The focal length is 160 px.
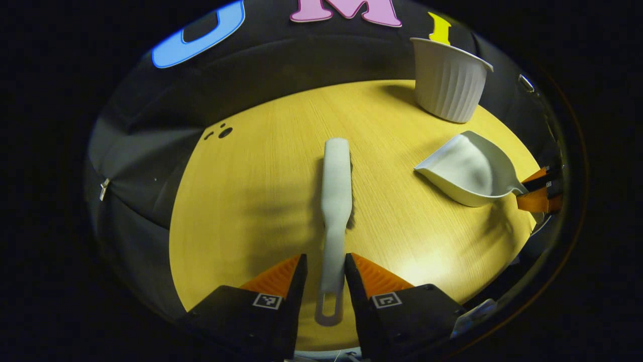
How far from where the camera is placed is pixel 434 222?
0.185 meters

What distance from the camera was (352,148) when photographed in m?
0.285

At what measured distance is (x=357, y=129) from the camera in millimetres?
312

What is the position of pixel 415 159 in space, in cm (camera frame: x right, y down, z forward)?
(16.8, -5.0, 24.8)

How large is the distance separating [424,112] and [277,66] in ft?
1.365

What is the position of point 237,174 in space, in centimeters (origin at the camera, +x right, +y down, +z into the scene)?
(-17.4, -2.3, 30.2)

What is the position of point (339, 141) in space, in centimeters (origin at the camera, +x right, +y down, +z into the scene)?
(2.5, -6.6, 20.7)

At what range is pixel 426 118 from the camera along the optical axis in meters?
0.305

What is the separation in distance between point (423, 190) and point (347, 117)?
0.804 ft

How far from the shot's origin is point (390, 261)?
0.172 meters

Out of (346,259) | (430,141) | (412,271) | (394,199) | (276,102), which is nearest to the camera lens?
(346,259)

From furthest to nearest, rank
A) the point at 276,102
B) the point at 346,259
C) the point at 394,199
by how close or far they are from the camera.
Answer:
1. the point at 276,102
2. the point at 394,199
3. the point at 346,259

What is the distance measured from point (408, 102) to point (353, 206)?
381 mm

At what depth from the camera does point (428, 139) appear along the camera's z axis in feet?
0.885

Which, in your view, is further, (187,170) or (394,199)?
(187,170)

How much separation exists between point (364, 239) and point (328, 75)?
1.674ft

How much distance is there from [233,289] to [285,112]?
0.454 metres

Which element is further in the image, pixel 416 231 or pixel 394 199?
pixel 394 199

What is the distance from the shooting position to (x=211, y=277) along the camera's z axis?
18.7cm

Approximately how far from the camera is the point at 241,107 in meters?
0.426

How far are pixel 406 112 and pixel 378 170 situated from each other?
9.08 inches

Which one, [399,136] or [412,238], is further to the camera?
[399,136]

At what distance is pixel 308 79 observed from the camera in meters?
0.394
